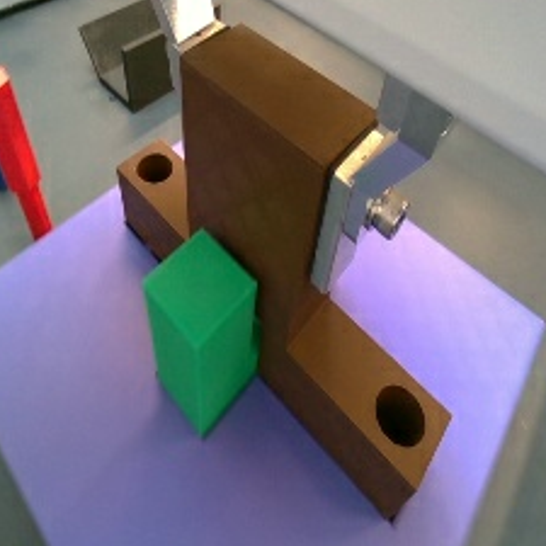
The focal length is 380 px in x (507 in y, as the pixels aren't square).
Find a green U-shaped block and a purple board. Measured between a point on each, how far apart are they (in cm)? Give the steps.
Green U-shaped block: at (200, 304), depth ≈ 13.4 cm
Purple board: at (54, 350), depth ≈ 18.4 cm
Gap in the image plane ≈ 7.9 cm
Depth gap = 18.4 − 13.4 = 5.0 cm
Straight-line distance = √(gap in the image plane² + depth gap²) = √(7.9² + 5.0²) = 9.3 cm
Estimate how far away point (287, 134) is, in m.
0.114
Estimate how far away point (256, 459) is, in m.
0.164
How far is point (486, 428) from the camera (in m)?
0.176
